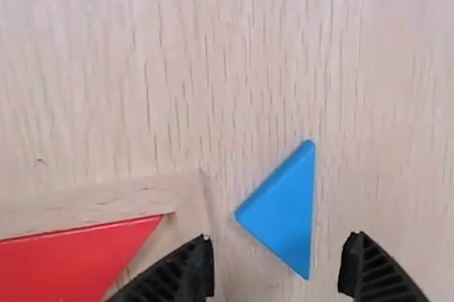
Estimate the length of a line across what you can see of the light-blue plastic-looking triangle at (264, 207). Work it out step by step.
Actual size ≈ 2.5 cm
Edge pixels: (239, 206), (312, 209)
Size in pixels = √((312 − 239)² + (209 − 206)²) = 73 px
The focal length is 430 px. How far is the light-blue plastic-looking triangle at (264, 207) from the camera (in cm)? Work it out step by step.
Depth = focal length × actual size / size in pixels = 430 × 2.5 / 73 = 14.7 cm
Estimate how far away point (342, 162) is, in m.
0.15
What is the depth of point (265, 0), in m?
0.13
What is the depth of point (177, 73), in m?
0.13
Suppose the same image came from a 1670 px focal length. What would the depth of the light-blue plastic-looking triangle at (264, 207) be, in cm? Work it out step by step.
Depth = focal length × actual size / size in pixels = 1670 × 2.5 / 73 = 57.2 cm
